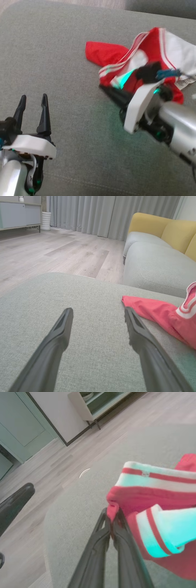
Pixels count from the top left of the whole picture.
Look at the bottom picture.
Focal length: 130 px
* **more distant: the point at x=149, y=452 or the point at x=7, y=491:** The point at x=7, y=491
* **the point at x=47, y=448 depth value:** 8.8 ft
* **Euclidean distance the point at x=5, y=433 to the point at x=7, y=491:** 3.5 ft
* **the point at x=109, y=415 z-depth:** 6.9 ft
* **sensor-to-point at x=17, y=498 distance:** 0.5 ft
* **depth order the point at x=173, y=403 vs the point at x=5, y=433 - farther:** The point at x=5, y=433
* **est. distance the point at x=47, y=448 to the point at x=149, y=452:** 8.8 ft
